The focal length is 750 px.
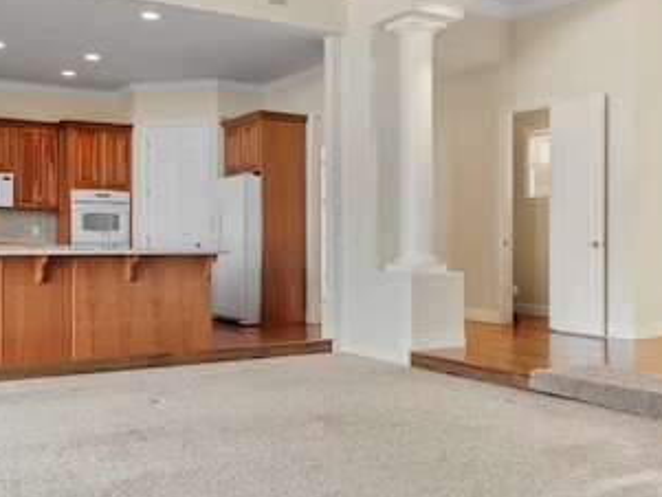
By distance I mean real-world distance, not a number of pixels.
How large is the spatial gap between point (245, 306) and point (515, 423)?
14.7 ft

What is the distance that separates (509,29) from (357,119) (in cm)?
249

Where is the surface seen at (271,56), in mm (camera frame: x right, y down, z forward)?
(-619, -1976, 7666)

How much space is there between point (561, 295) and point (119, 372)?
430 centimetres

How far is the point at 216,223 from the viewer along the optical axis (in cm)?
871

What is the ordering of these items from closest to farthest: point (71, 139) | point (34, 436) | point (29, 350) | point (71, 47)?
point (34, 436) → point (29, 350) → point (71, 47) → point (71, 139)

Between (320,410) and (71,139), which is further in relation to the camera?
(71,139)

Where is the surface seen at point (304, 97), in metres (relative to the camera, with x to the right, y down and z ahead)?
(-0.31, -1.72, 8.53)

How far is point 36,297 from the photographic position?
580cm

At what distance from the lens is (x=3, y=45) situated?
714 cm

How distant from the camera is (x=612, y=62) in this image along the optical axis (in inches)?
277

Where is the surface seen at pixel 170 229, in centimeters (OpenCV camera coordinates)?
(-197, -23, 913)

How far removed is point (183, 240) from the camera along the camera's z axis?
909 centimetres

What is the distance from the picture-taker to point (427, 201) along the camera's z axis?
20.9 ft

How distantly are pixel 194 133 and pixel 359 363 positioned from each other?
411 centimetres

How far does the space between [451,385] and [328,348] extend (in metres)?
1.86

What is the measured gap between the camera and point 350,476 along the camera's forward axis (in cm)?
323

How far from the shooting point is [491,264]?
817cm

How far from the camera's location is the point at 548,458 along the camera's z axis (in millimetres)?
3533

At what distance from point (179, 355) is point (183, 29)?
2854mm

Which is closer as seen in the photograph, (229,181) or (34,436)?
(34,436)

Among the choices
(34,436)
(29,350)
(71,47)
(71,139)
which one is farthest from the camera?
(71,139)

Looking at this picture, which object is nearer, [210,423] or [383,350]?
[210,423]
